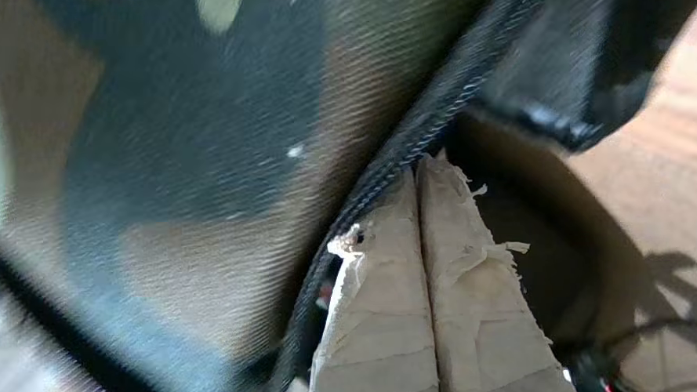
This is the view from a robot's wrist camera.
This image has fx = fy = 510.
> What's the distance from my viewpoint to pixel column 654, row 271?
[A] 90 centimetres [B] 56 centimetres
B
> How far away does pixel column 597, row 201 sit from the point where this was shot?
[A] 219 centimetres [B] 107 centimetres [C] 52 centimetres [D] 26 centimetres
C
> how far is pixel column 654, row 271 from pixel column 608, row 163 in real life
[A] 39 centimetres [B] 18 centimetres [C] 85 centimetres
B
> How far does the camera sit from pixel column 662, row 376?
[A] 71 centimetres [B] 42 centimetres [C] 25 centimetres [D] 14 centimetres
A
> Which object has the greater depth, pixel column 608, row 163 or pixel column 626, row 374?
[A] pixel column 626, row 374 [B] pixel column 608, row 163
A
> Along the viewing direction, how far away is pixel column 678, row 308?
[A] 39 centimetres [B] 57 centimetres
B
